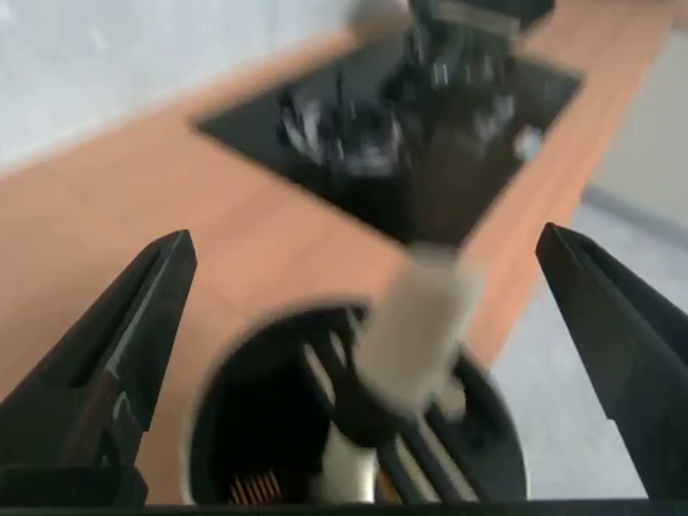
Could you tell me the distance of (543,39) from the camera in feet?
3.624

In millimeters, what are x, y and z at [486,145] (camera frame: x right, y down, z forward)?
(228, -180, 745)

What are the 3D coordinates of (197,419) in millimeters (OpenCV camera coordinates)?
(-61, 67, 192)

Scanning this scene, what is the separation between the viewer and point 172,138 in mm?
659

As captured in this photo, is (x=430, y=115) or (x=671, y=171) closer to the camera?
(x=430, y=115)

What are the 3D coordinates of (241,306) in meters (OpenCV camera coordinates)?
(-0.104, 0.049, 0.472)

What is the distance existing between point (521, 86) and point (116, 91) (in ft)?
2.385

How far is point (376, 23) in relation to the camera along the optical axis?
1.073 metres

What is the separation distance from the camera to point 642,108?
1.610 meters

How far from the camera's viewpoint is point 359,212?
60.2cm

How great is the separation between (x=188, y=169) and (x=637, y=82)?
97.4 cm

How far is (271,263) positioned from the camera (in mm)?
523

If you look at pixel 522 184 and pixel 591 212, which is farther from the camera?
pixel 591 212

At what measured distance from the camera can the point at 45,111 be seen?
1.860 ft

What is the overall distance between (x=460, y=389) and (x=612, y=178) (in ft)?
6.287

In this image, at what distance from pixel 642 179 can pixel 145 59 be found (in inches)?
70.88

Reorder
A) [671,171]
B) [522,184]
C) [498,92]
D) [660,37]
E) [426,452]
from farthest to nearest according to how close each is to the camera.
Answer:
[671,171]
[660,37]
[498,92]
[522,184]
[426,452]

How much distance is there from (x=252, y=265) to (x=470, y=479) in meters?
0.364

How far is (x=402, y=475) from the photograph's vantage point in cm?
19.3

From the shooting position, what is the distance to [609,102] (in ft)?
3.054

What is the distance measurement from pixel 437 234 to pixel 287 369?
41.3 centimetres

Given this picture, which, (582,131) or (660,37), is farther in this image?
(660,37)

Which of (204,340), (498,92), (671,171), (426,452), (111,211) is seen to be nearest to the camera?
(426,452)
